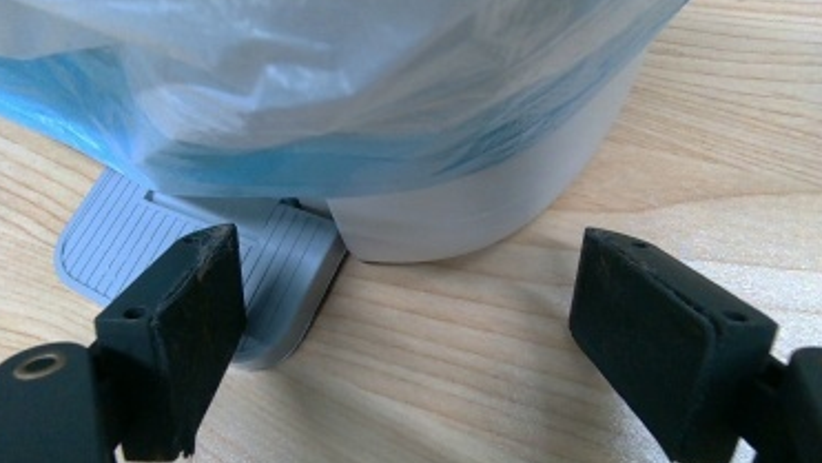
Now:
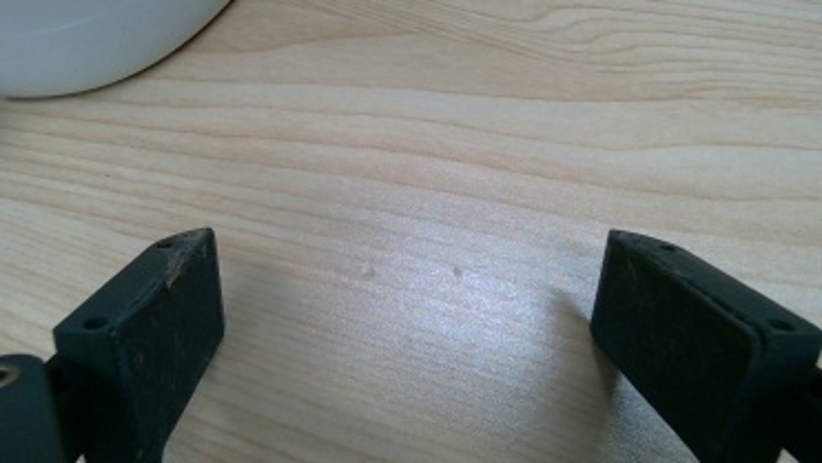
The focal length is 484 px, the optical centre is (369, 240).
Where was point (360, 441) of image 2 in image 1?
out of view
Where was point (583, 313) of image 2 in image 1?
on the gripper
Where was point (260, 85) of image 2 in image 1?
hidden
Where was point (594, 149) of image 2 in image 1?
out of view
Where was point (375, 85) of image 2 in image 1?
[808, 267]
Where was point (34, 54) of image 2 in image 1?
[428, 236]
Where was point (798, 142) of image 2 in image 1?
out of view
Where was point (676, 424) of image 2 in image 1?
on the gripper
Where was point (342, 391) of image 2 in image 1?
out of view
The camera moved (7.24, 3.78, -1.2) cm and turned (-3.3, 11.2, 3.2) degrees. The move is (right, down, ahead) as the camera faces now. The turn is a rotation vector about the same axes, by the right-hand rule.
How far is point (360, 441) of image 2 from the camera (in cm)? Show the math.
Same point in image 1: out of view, so can't triangulate
Depth ≈ 9.2 cm
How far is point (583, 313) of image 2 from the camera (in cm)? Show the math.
Same point in image 1: it moves with the camera, so can't triangulate
Depth ≈ 10.4 cm
